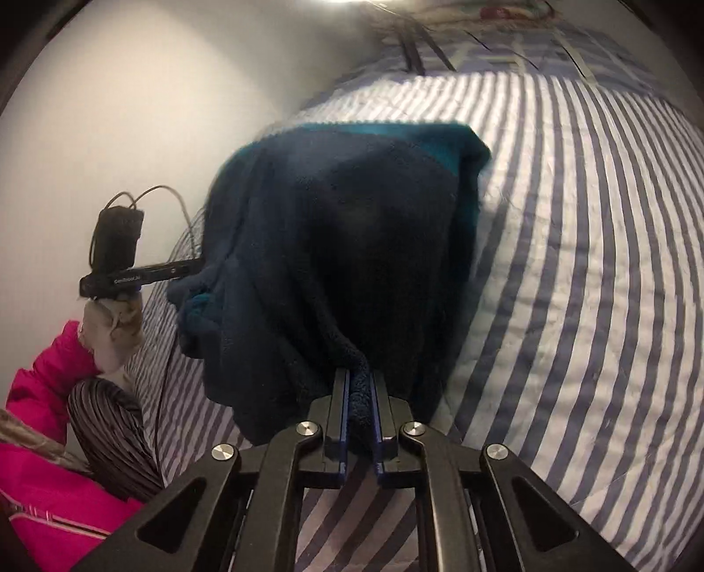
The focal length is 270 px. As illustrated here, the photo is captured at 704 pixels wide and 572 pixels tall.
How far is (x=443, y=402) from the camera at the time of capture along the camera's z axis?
15.2cm

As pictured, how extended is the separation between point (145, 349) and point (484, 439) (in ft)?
1.808

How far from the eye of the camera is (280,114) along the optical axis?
0.615m

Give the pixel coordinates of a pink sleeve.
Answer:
[44, 378]

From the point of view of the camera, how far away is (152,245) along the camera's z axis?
1.668ft

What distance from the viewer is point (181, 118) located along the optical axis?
43.7cm

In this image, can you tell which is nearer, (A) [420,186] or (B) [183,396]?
(A) [420,186]

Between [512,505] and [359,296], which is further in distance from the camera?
[359,296]

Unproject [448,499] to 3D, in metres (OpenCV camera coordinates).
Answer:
(0.021, 0.043, 0.046)

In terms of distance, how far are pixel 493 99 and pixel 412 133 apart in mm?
252

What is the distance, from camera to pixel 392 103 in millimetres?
355

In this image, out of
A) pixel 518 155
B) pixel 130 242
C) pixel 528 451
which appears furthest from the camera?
pixel 130 242

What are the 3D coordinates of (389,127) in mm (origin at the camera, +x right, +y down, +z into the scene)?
(25, -115, 151)

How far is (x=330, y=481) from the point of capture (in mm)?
63

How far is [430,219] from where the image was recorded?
0.119 metres

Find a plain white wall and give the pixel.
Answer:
(110,110)

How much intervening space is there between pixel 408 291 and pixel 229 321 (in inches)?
3.34

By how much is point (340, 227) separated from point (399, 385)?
3.02 inches

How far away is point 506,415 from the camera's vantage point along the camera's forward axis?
13.0cm
